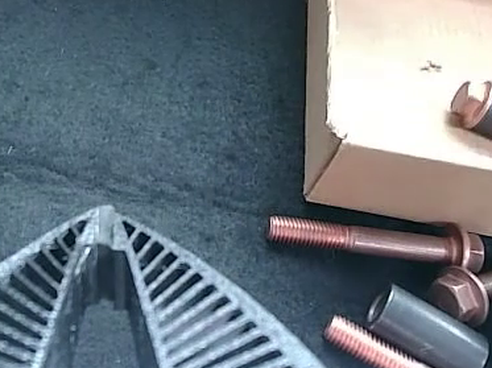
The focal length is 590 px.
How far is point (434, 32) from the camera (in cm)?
28.7
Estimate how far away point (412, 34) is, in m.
0.284
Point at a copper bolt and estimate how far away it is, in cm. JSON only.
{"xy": [461, 248], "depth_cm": 20.5}
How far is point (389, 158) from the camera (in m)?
0.193
